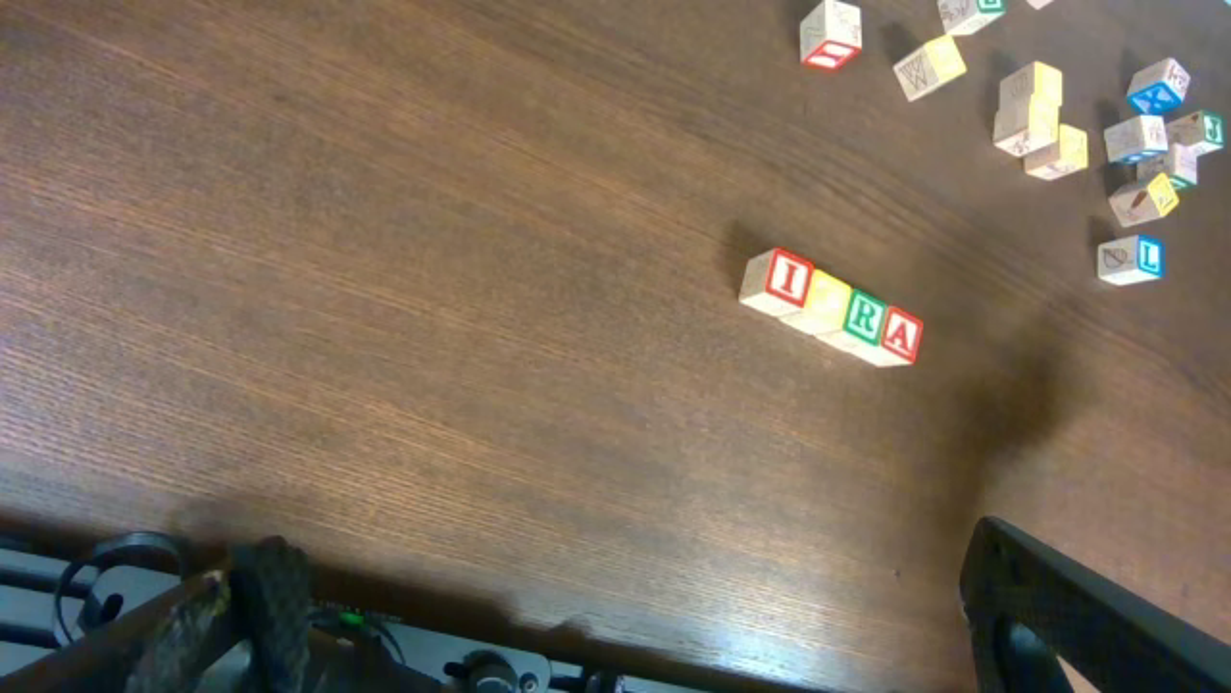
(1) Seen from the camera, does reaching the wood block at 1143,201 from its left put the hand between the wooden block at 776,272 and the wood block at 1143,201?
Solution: Yes.
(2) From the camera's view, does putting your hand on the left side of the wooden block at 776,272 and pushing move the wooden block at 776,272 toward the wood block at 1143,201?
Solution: Yes.
